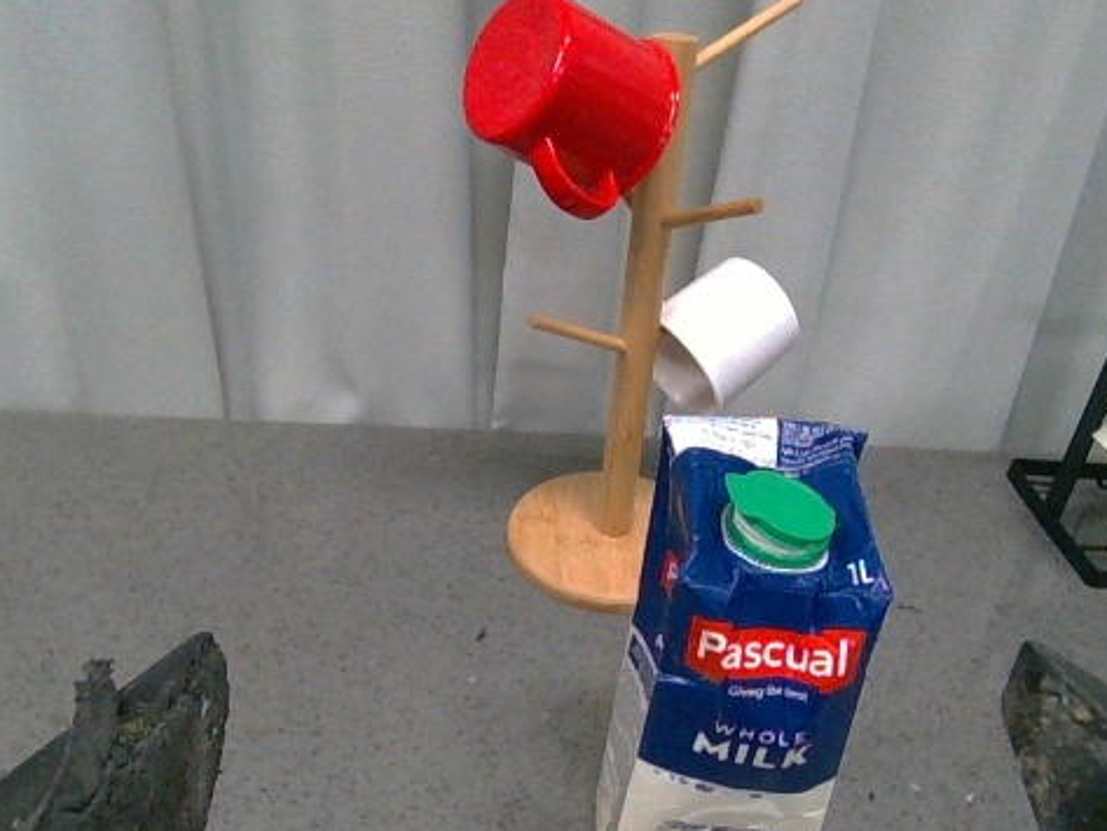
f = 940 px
- the red mug near column 576, row 97 end-to-end length (cm): 9.5
- estimated width of the red mug near column 576, row 97 (cm): 6.6
